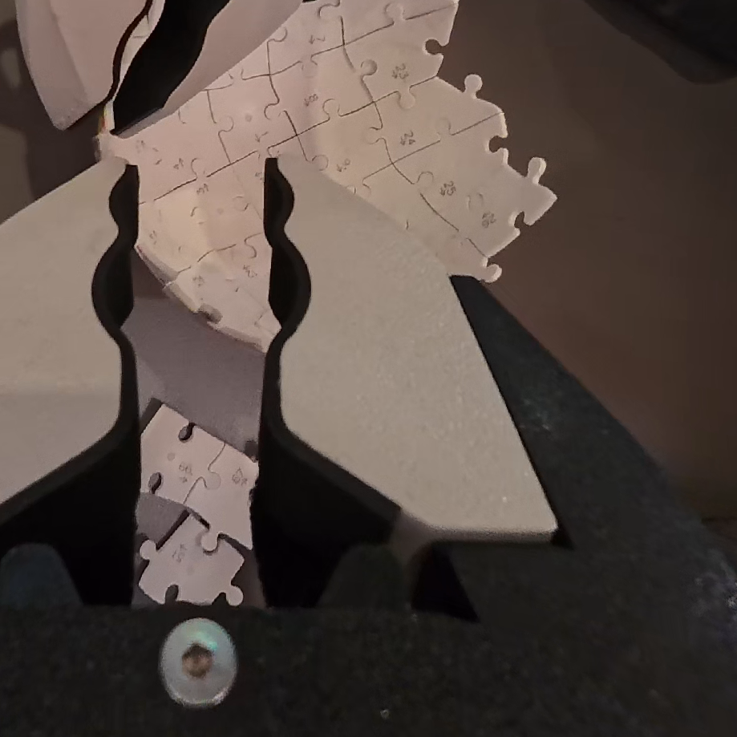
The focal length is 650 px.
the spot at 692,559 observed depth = 0.074 metres
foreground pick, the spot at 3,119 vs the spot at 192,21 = the spot at 192,21
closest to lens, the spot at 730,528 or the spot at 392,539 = the spot at 392,539
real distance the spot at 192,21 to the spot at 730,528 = 0.323 metres
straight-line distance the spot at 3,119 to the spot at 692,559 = 0.193 metres
